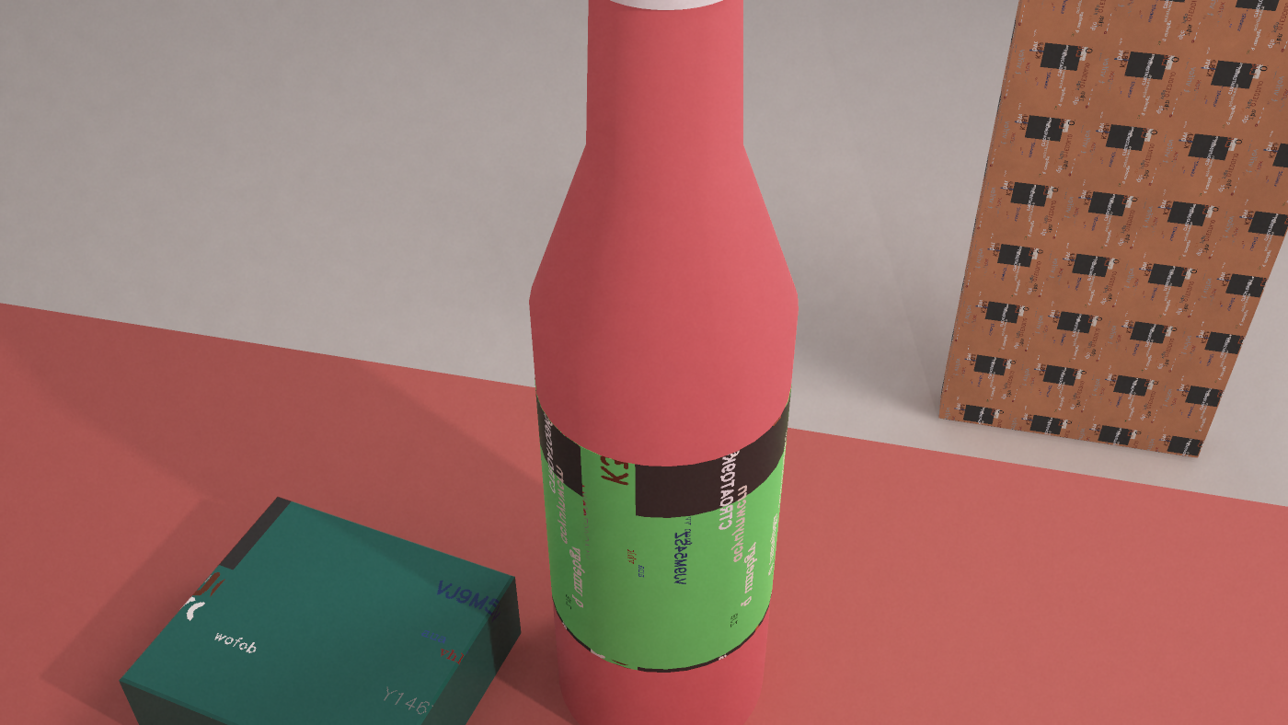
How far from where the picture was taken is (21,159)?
86.88 inches

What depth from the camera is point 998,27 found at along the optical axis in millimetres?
2562

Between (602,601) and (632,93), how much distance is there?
134mm

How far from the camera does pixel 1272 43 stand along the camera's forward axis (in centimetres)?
129.2

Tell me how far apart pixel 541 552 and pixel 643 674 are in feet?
0.294

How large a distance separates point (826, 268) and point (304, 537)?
164.1cm

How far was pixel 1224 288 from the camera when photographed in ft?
4.871

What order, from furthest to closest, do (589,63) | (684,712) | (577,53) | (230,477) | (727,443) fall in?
(577,53)
(230,477)
(684,712)
(727,443)
(589,63)

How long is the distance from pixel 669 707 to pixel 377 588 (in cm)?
9.0

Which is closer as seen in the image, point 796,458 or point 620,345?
point 620,345

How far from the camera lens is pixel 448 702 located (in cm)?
34.7

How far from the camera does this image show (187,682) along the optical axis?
34.3 centimetres

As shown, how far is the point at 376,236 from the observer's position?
203.2 centimetres

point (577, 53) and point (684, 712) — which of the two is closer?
point (684, 712)

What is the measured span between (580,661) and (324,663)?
0.069 m

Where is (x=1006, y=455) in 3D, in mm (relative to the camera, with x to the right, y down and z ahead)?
(467, 120, 1662)

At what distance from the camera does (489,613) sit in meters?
0.360

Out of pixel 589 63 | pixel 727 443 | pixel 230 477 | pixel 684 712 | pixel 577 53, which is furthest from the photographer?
pixel 577 53

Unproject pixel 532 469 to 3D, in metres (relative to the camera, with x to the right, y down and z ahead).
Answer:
(-0.038, 0.037, 0.440)

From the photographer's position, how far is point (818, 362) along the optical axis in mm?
1802

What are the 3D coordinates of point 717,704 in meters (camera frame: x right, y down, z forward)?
(0.020, 0.092, 0.346)

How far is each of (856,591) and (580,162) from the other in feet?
0.633

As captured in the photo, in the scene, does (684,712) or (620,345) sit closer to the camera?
(620,345)
